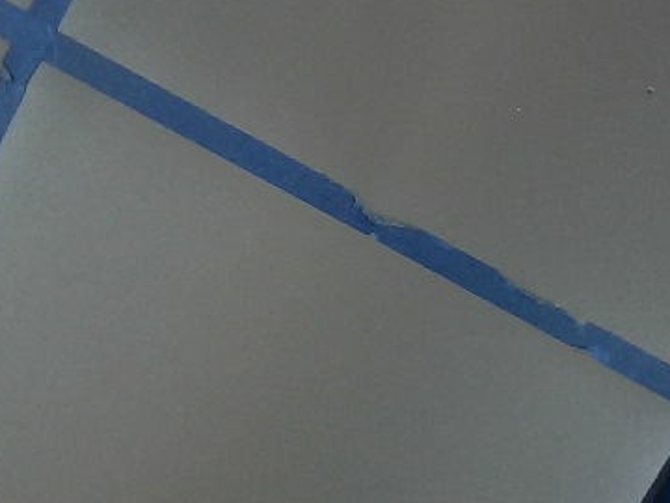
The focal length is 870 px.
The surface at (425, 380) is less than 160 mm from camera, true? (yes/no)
No

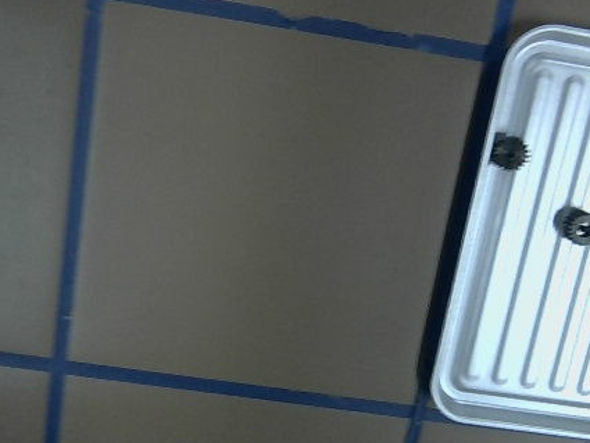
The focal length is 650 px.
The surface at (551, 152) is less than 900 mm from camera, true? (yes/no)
Yes

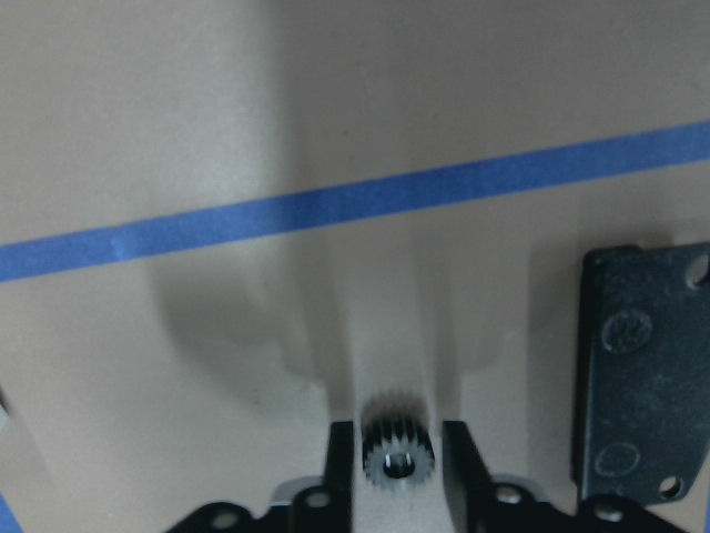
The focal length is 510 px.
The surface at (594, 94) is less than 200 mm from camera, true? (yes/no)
Yes

